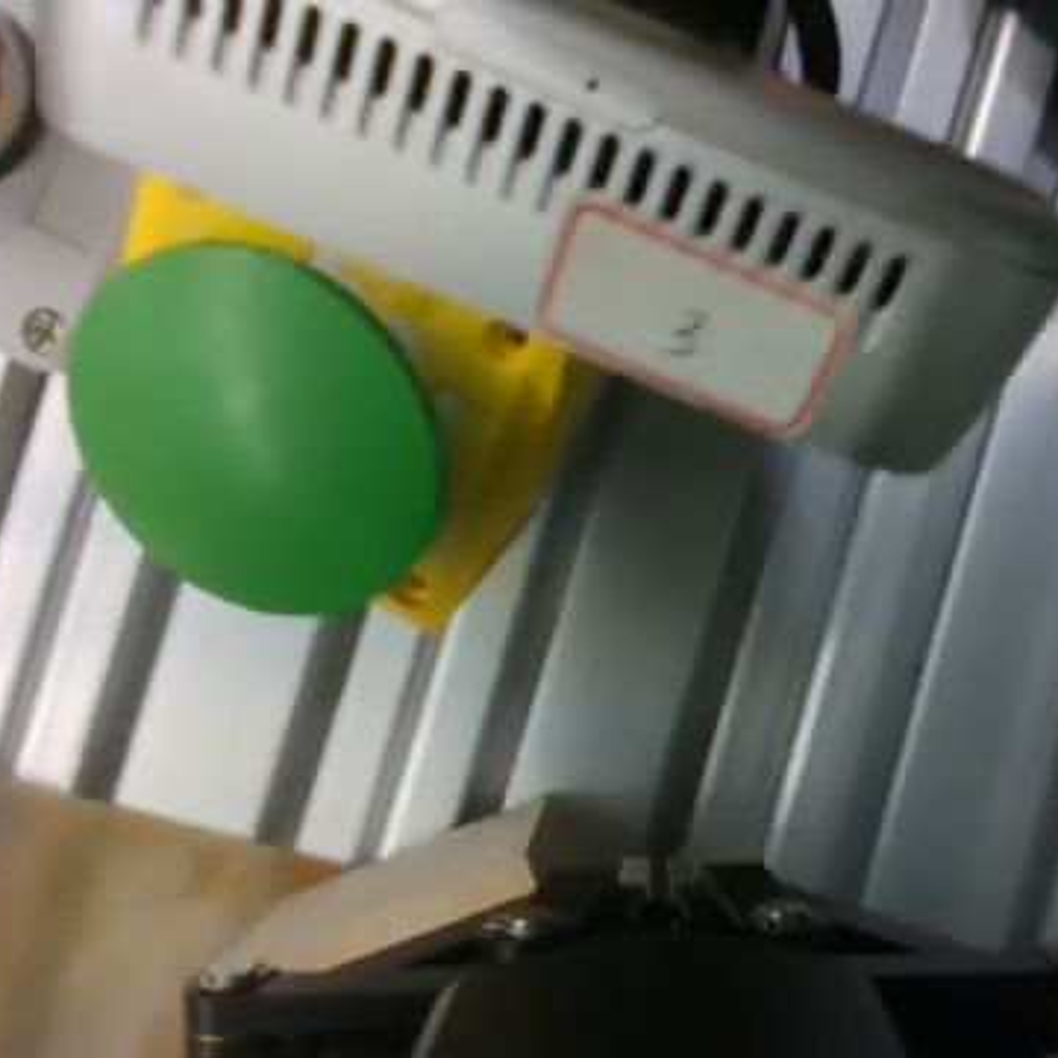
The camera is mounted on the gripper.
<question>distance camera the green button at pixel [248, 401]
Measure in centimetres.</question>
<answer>18.9 centimetres</answer>
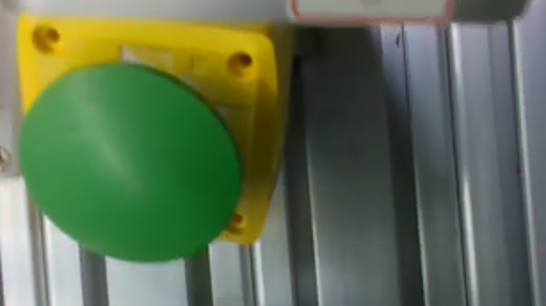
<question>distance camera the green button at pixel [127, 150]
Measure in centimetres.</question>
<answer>20.3 centimetres</answer>
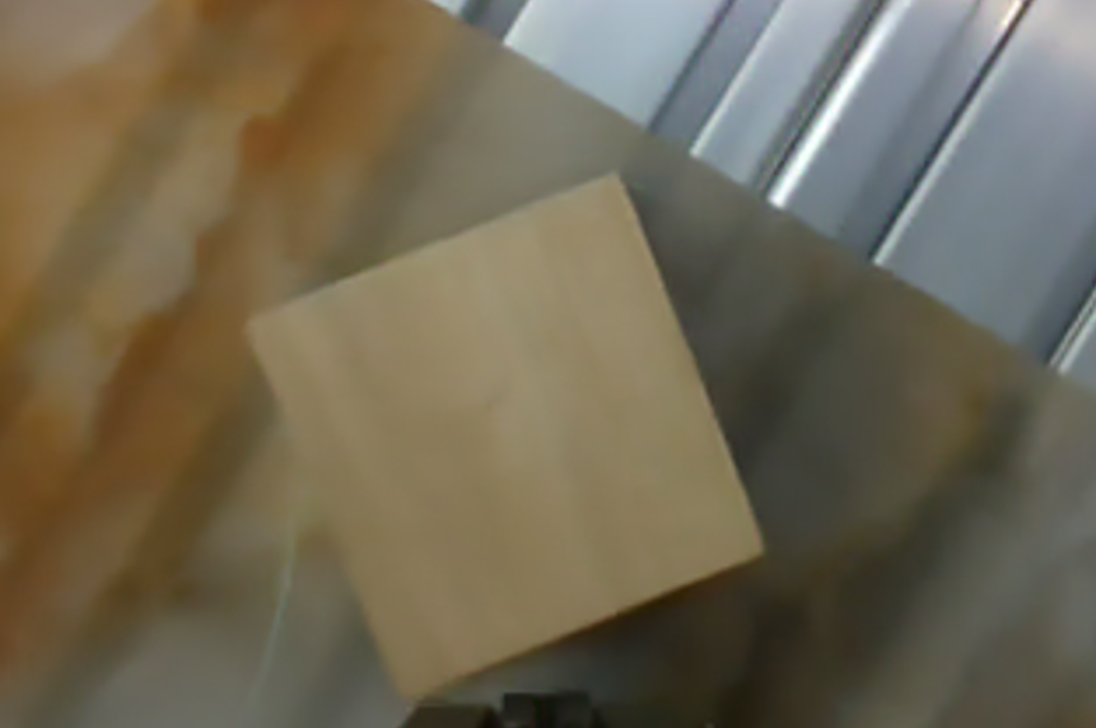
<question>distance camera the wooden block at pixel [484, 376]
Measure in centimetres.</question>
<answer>23.1 centimetres</answer>
